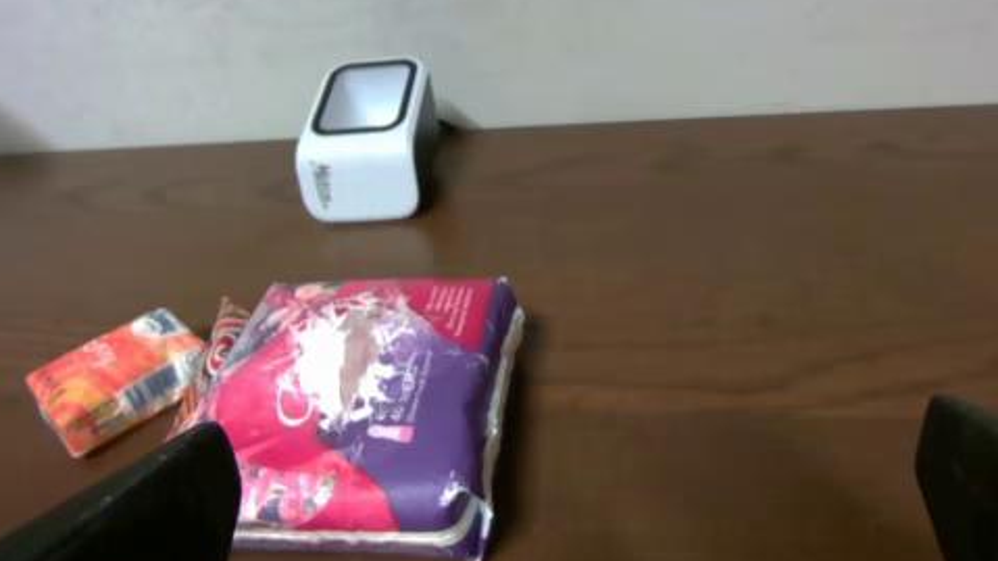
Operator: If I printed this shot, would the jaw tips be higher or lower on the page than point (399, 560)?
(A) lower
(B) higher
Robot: B
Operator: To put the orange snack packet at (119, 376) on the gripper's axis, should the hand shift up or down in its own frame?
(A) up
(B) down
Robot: B
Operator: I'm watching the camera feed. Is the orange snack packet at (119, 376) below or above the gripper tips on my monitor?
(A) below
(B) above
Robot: B
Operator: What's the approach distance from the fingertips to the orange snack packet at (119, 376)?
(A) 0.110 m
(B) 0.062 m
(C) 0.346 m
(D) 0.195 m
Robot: D
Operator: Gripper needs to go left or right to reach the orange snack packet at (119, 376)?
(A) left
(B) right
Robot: A
